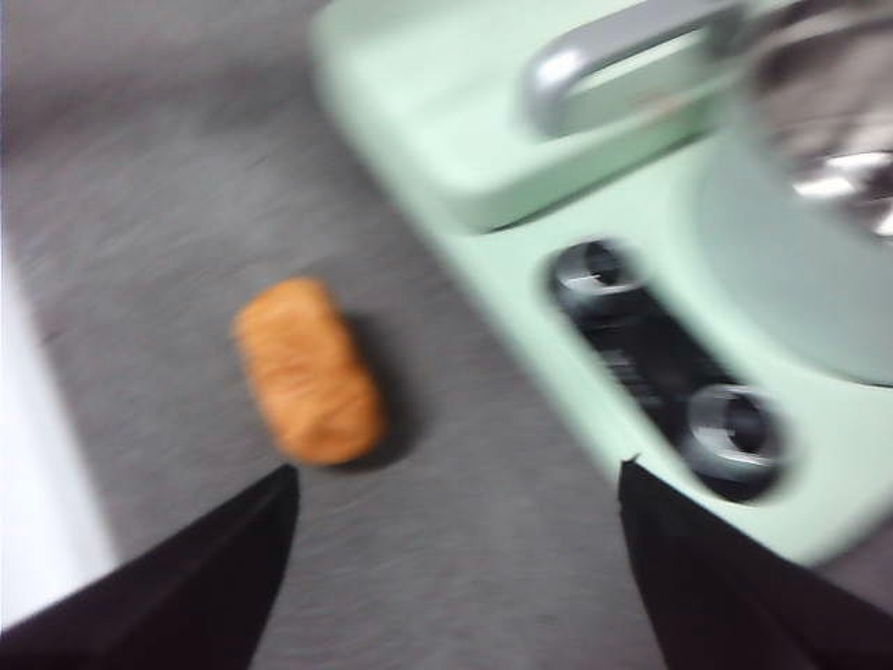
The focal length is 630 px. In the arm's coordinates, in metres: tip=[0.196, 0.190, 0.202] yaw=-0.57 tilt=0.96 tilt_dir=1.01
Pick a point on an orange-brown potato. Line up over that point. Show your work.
Orange-brown potato: pixel (311, 384)
Going straight down, the gripper lands at: (458, 631)
Offset right in the image ≈ -0.068 m
Offset up in the image ≈ 0.094 m
Image right, in the arm's axes = (cos(yaw), sin(yaw)) = (cos(-0.57), sin(-0.57)) = (0.842, -0.540)
Image up, in the arm's axes = (-sin(yaw), cos(yaw)) = (0.540, 0.842)
Move = offset right × image right + offset up × image up = -0.068 × (0.842, -0.540) + 0.094 × (0.540, 0.842) = (-0.006, 0.116) m
New position = tip + move = (0.196, 0.190) + (-0.006, 0.116) = (0.190, 0.306) m
Distance to move = √((-0.006)² + 0.116²) = 0.116 m
Lined up before the move (within 0.02 m)? 0.116 ≥ 0.02, so no
